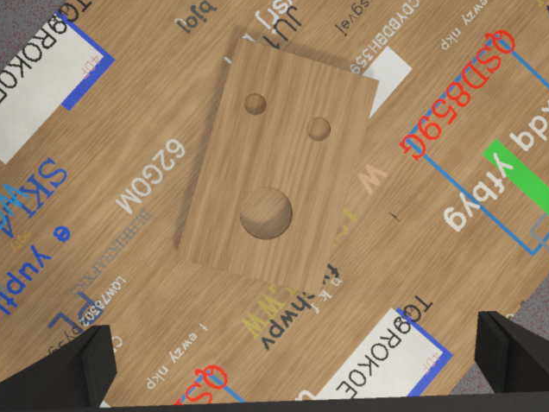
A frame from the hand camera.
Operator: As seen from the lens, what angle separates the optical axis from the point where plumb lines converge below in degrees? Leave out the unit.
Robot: 3
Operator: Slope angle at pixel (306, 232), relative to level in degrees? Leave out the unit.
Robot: 0
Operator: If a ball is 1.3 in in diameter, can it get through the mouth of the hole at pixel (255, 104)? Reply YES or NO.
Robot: NO
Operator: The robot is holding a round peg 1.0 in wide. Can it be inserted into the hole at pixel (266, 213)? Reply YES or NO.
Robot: YES
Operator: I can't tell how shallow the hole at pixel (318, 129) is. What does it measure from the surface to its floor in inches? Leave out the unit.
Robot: 0.2
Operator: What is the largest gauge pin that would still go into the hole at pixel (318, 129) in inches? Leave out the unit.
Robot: 0.8
